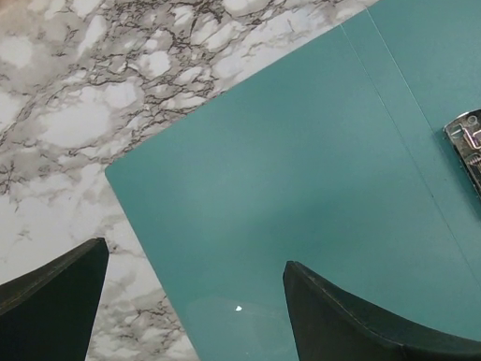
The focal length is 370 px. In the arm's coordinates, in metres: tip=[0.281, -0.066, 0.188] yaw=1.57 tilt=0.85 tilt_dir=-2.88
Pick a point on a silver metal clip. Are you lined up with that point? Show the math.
Silver metal clip: pixel (473, 133)
Where the gripper would land, going straight down: (254, 231)
Offset right in the image: about 0.158 m
Offset up in the image: about 0.075 m
Image right, in the arm's axes = (cos(yaw), sin(yaw)) = (cos(1.57), sin(1.57)) = (0.001, 1.000)
Image up, in the arm's axes = (-sin(yaw), cos(yaw)) = (-1.000, 0.001)
Move = offset right * image right + offset up * image up = 0.158 * (0.001, 1.000) + 0.075 * (-1.000, 0.001) = (-0.075, 0.158) m
Target = tip + move = (0.281, -0.066) + (-0.075, 0.158) = (0.206, 0.092) m
Length of the move = sqrt((-0.075)^2 + 0.158^2) = 0.175 m
Lined up (within 0.02 m)? 0.175 >= 0.02, so no
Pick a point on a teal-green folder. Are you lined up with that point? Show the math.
Teal-green folder: pixel (324, 166)
Where the gripper would land, going straight down: (254, 231)
Offset right in the image: about 0.056 m
Offset up in the image: about 0.054 m
Image right, in the arm's axes = (cos(yaw), sin(yaw)) = (cos(1.57), sin(1.57)) = (0.001, 1.000)
Image up, in the arm's axes = (-sin(yaw), cos(yaw)) = (-1.000, 0.001)
Move = offset right * image right + offset up * image up = 0.056 * (0.001, 1.000) + 0.054 * (-1.000, 0.001) = (-0.054, 0.056) m
Target = tip + move = (0.281, -0.066) + (-0.054, 0.056) = (0.227, -0.010) m
Length of the move = sqrt((-0.054)^2 + 0.056^2) = 0.078 m
Lined up (within 0.02 m)? 0.078 >= 0.02, so no
